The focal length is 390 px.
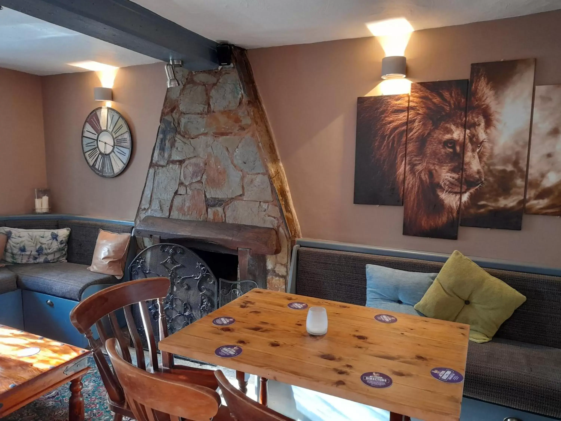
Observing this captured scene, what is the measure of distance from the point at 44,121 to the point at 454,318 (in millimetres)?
4338

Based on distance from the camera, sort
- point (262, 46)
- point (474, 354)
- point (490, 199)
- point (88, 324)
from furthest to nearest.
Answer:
point (262, 46), point (490, 199), point (474, 354), point (88, 324)

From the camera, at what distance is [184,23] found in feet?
8.04

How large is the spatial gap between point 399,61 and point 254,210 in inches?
56.4

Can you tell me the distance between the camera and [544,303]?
225 cm

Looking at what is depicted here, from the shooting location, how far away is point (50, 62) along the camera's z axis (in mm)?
3584

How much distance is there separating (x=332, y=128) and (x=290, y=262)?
102cm

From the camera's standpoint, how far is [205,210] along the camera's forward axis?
3.22 metres

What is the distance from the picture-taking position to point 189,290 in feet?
10.2

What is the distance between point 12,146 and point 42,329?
1918mm

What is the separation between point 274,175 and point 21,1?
176 centimetres

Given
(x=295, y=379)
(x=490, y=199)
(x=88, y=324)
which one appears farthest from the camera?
(x=490, y=199)

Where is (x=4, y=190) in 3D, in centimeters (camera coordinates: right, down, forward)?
(-277, -20, 395)

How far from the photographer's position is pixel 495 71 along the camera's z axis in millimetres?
2363

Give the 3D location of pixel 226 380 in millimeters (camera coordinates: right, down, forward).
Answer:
(-137, 434, 1008)

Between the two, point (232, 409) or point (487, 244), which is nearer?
point (232, 409)

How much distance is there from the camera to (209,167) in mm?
3164

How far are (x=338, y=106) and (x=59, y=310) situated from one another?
2726 mm

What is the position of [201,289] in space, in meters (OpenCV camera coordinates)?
(-0.61, 0.61, 3.06)

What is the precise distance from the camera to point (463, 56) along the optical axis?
245cm

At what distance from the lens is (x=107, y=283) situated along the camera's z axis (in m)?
3.36

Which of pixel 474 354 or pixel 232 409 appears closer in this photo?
pixel 232 409

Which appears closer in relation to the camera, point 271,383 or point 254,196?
point 271,383
